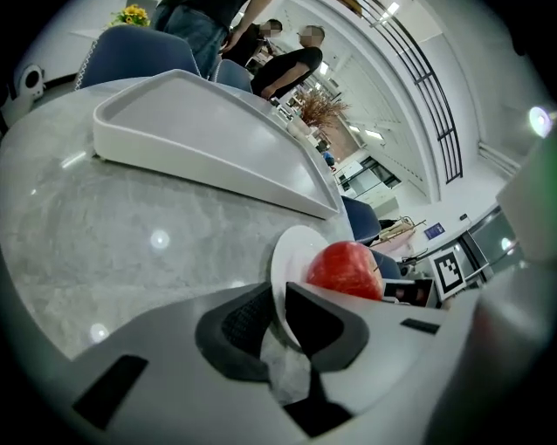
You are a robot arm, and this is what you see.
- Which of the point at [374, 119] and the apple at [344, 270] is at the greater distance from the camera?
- the point at [374, 119]
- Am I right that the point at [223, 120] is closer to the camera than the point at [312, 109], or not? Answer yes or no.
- yes
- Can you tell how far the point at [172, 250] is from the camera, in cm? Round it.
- about 7 cm
